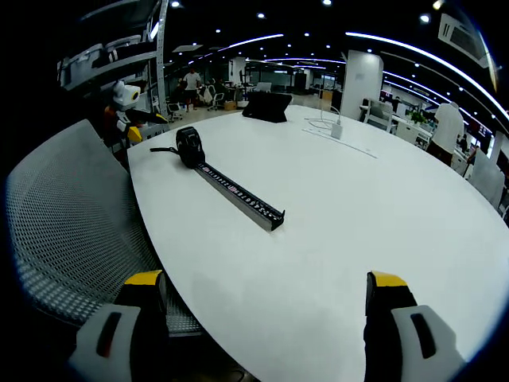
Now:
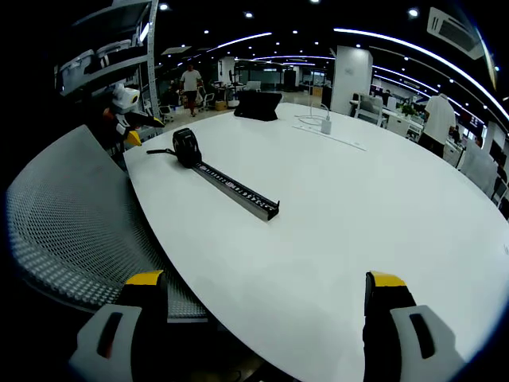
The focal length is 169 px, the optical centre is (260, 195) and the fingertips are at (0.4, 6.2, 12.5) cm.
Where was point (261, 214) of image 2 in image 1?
[264, 223]
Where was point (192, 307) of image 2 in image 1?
[187, 322]
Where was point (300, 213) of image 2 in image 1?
[306, 223]
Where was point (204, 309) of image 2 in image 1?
[197, 323]
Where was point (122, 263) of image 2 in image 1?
[116, 273]
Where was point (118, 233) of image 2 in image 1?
[113, 238]
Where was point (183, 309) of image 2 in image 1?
[178, 324]
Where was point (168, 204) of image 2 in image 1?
[167, 207]
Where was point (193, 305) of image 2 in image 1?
[187, 320]
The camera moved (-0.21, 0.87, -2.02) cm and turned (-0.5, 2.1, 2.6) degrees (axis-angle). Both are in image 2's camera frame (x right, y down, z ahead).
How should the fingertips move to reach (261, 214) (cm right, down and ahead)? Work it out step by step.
In image 1: (264, 223)
Lens distortion: small
Corrected for the turn = (264, 223) rotated by (0.5, -2.1, -2.6) degrees = (259, 221)
Disparity in y = 221 − 214 = 7 px, too small to triangulate
Depth by eye ≈ 25.7 cm
Right of the camera = (x − centre x) × depth / focal length = (261 − 260) × 25.7 / 169 = 0.2 cm
Down from the camera = (y − centre y) × depth / focal length = (214 − 195) × 25.7 / 169 = 2.9 cm
Offset = (right, down, depth) − fingertips = (0.2, 2.9, 25.7) − (0.4, 6.2, 12.5) = (-0.2, -3.3, 13.2) cm
Between the fingers? no
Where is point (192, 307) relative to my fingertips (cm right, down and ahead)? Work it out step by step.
In image 1: (187, 322)
Lens distortion: too large to triangulate
Depth by eye ≈ 14.1 cm
Right of the camera ≈ -7.2 cm
Down from the camera ≈ 12.0 cm
Offset = (right, down, depth) − fingertips = (-7.2, 12.0, 14.1) − (0.4, 6.2, 12.5) = (-7.6, 5.8, 1.6) cm
Between the fingers? no
